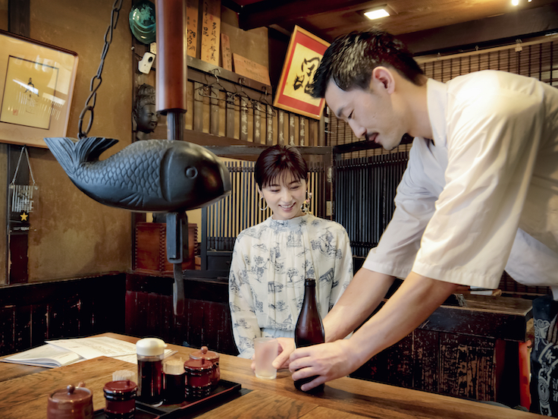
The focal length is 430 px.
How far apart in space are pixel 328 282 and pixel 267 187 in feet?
2.10

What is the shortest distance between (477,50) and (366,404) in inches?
192

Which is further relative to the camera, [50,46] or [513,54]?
[513,54]

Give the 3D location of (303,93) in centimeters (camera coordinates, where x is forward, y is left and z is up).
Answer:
(519, -30, 140)

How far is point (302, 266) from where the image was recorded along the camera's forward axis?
2419 millimetres

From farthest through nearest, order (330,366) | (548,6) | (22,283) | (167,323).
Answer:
(548,6)
(167,323)
(22,283)
(330,366)

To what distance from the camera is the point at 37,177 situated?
10.0 ft

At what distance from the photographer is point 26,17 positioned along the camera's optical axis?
2.89 metres

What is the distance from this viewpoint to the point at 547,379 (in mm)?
1211

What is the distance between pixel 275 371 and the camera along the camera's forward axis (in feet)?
4.28

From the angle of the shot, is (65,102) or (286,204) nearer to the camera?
(286,204)

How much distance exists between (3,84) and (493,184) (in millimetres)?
2935

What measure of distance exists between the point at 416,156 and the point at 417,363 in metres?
1.56

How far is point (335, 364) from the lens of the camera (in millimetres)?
1098

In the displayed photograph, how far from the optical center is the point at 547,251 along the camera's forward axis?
1.18m

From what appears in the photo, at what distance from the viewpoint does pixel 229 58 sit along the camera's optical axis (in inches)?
177

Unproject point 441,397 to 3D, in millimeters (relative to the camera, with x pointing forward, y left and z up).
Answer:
(1147, -437, -504)

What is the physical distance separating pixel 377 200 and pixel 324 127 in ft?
9.21

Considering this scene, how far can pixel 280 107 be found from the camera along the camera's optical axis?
5.01 meters

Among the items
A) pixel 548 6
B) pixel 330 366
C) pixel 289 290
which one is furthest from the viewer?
pixel 548 6

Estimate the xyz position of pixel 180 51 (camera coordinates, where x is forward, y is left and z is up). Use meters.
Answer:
(0.62, 0.14, 0.23)

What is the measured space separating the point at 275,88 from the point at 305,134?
0.77 m

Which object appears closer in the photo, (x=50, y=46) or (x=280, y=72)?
(x=50, y=46)
